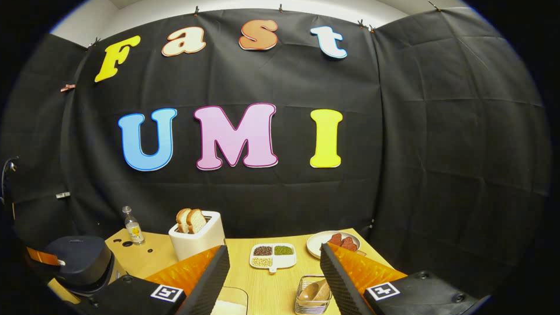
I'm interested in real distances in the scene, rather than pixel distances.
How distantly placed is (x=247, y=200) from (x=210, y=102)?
530 mm

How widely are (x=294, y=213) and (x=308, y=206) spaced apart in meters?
0.078

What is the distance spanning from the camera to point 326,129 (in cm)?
88.7

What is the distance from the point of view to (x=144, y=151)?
718 mm

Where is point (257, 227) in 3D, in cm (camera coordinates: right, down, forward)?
(-10.4, 37.0, 81.9)

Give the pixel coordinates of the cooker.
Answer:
(80, 262)

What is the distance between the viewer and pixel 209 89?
2.535 ft

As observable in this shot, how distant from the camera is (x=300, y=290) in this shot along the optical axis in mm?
326

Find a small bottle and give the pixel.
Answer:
[132, 227]

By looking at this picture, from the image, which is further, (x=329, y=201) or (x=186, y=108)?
(x=329, y=201)

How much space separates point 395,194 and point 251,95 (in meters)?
0.936

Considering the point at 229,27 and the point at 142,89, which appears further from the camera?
the point at 229,27

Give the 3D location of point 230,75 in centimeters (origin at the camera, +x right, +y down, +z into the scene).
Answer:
(-23.3, -44.6, 78.7)

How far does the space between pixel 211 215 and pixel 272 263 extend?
0.918ft

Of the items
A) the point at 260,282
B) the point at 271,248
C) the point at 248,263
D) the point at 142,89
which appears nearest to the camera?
the point at 260,282

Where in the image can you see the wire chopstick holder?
(313,298)

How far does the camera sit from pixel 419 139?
0.761 m

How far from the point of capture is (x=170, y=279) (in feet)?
0.233

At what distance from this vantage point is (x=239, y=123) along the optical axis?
2.624ft

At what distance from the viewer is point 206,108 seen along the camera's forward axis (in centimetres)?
76.0
